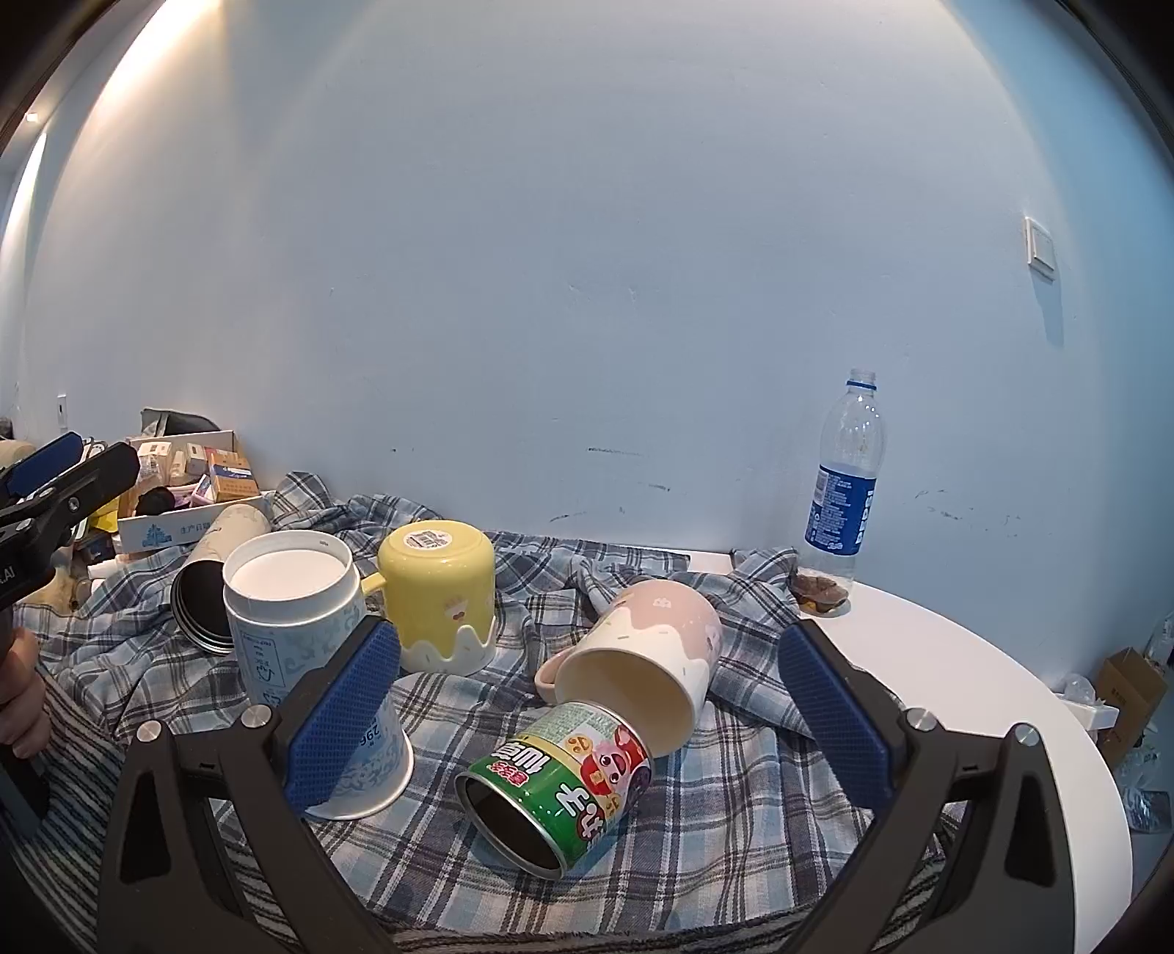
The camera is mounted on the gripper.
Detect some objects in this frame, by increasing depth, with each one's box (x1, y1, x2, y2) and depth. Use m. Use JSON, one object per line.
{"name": "white blue cup", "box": [223, 531, 414, 820], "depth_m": 0.138}
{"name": "green tin can", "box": [456, 702, 652, 880], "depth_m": 0.145}
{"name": "pink mug", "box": [535, 580, 722, 757], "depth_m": 0.211}
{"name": "yellow mug", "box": [362, 520, 497, 675], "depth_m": 0.267}
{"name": "cardboard box", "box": [191, 474, 216, 506], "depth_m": 0.362}
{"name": "plastic water bottle", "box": [790, 368, 886, 613], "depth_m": 0.363}
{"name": "cardboard box", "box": [207, 449, 259, 503], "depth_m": 0.389}

